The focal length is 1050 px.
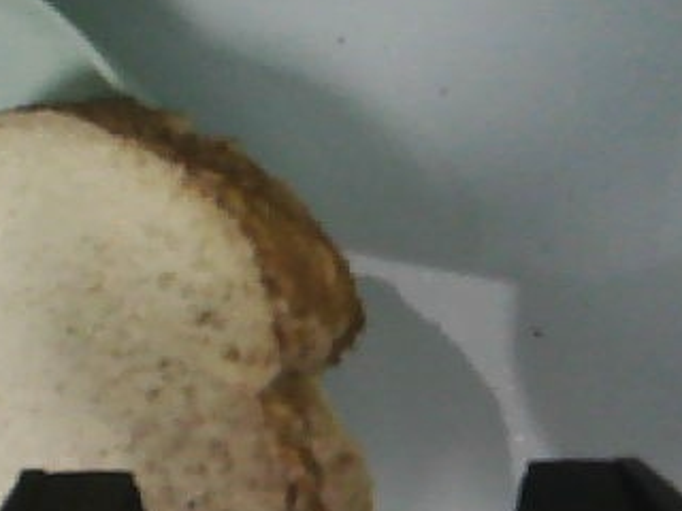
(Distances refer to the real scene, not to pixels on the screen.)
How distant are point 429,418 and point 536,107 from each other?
0.048m

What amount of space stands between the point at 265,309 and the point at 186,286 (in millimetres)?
13

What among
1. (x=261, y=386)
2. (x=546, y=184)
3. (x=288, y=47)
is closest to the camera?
(x=261, y=386)

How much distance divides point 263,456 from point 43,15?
82 millimetres

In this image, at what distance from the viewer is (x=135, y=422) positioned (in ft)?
0.455

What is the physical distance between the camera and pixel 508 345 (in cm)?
15.0

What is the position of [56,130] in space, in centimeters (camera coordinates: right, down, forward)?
(-4.0, -1.8, 14.7)

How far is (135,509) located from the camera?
106mm

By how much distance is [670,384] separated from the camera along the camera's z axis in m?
0.139

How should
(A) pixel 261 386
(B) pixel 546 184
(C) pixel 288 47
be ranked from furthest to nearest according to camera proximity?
(C) pixel 288 47, (B) pixel 546 184, (A) pixel 261 386

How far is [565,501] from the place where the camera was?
4.16 inches

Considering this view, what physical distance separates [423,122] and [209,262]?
1.71 inches

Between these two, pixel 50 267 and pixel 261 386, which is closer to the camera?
pixel 261 386

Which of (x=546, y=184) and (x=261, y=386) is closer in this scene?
(x=261, y=386)

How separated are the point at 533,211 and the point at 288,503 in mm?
54

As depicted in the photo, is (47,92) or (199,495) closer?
(199,495)

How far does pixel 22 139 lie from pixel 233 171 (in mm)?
37

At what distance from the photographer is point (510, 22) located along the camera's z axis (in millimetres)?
148

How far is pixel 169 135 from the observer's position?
5.65 inches

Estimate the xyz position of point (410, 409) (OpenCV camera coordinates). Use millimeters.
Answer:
(10, 23, 158)

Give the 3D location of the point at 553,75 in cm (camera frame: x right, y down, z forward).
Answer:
(2.9, -2.5, 14.6)

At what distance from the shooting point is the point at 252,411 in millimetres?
126

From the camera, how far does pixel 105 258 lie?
14.2 cm
